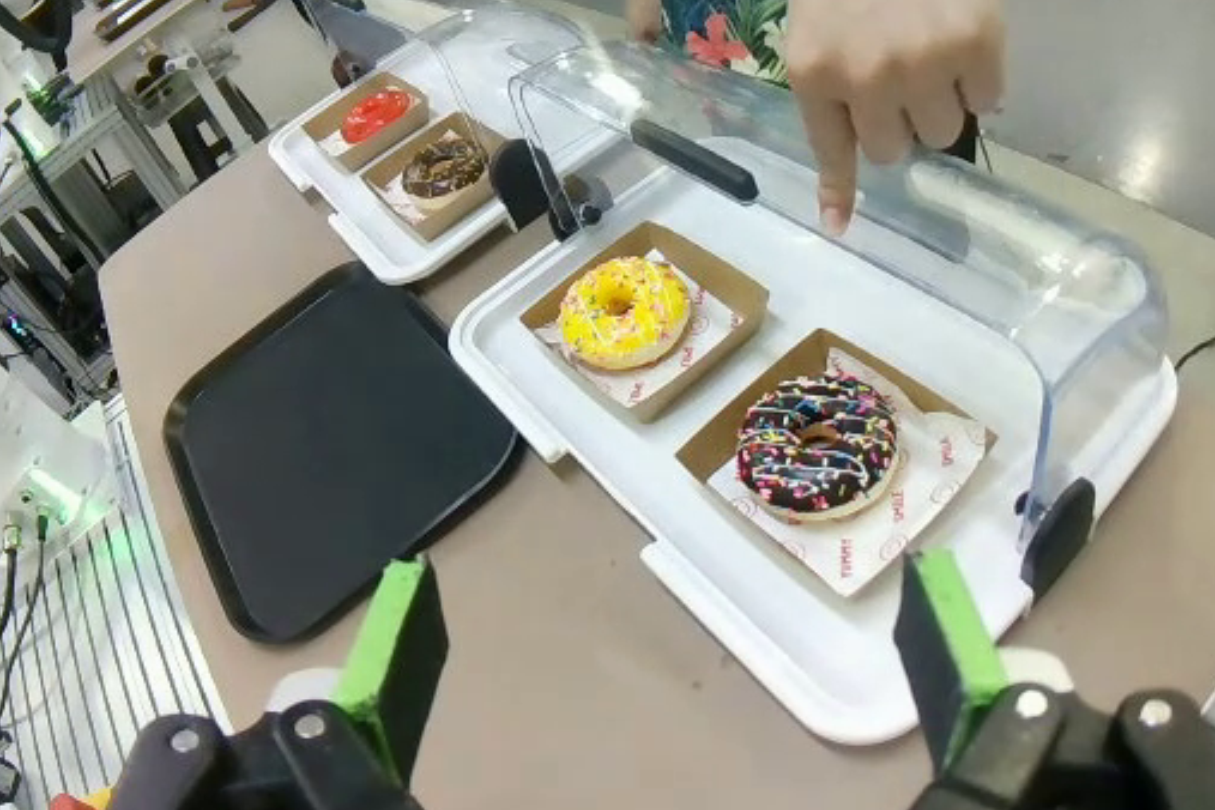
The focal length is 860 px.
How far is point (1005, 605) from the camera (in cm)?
38.7
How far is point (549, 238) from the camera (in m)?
0.74
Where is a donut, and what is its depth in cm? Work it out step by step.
Location: (818, 434)
Edges: (739, 446), (897, 446)
Apparent size = 897 - 739 = 158 px
Real size: about 9.0 cm
Depth = focal length * real size / apparent size = 860 * 9.0 / 158 = 49.0 cm
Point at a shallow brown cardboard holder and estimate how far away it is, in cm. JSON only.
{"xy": [712, 271], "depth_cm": 61.8}
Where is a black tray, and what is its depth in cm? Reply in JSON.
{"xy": [334, 439], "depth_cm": 65.3}
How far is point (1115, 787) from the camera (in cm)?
8.1
